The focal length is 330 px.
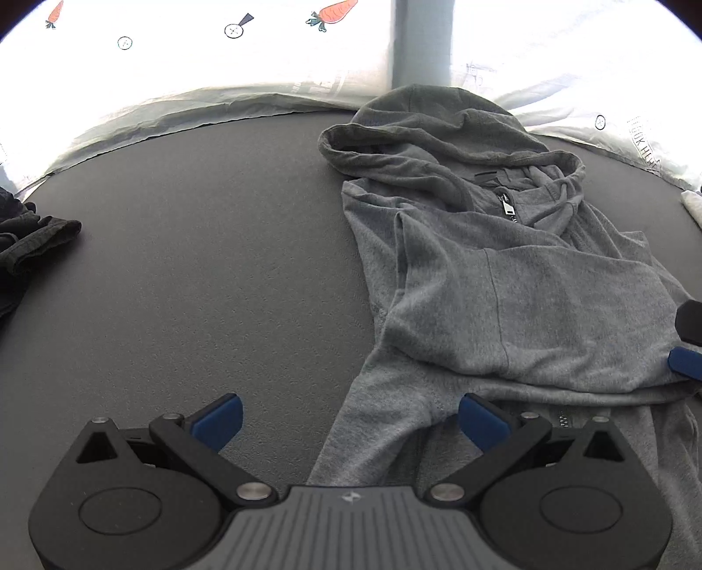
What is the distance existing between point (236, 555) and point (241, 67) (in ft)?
1.716

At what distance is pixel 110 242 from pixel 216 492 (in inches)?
12.63

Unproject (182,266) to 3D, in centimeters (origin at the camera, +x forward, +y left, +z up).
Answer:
(24.1, 13.7, 4.4)

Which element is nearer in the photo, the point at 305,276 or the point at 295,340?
the point at 295,340

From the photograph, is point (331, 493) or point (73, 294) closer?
point (331, 493)

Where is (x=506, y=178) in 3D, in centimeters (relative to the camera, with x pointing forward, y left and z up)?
(29.0, -16.2, 14.7)

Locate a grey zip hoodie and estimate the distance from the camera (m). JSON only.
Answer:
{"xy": [504, 272], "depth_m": 0.209}

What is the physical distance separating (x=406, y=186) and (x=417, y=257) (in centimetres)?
10.1

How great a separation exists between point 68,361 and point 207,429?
20.7 centimetres

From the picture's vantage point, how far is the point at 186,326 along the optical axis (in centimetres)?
21.2

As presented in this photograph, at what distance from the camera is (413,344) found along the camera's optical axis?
0.539 feet

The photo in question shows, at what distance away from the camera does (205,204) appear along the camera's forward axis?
28.2cm

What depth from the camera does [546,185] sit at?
0.835 ft

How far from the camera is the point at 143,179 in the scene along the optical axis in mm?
322

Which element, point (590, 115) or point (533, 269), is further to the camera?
point (590, 115)

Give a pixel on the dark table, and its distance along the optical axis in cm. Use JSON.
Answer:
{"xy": [197, 262], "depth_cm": 24.2}

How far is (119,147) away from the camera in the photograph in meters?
0.394

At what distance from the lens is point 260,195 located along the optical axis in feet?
0.929

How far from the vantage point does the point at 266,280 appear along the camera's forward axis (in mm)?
231

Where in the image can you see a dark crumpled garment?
[26,245]
